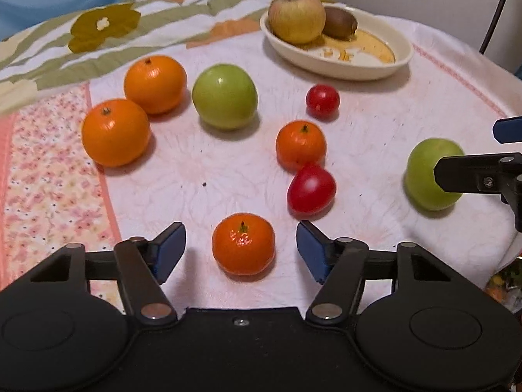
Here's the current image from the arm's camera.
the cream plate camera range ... 0.256 m
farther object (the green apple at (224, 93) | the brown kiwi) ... the brown kiwi
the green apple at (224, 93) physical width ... 0.050 m
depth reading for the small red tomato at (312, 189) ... 0.181 m
